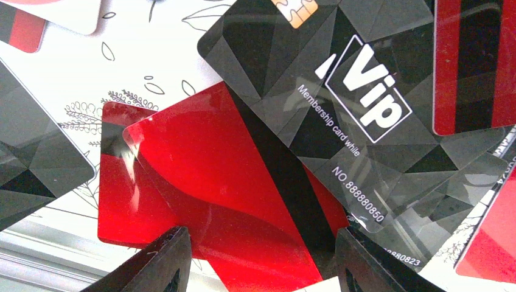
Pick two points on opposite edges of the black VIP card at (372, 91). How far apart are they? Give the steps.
Real size: about 5.1 cm
Endpoints: (300, 159), (432, 35)
Size in pixels = sqrt((432 - 300)^2 + (159 - 35)^2) = 181 px
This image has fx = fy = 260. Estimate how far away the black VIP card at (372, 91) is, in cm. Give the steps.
Distance = focal length * real size / size in pixels = 260 * 5.1 / 181 = 7.3 cm
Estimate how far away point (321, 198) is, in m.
0.089
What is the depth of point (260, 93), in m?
0.076
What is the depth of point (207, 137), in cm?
8.1
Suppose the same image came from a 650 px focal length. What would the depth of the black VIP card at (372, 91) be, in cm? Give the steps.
Distance = focal length * real size / size in pixels = 650 * 5.1 / 181 = 18.3 cm
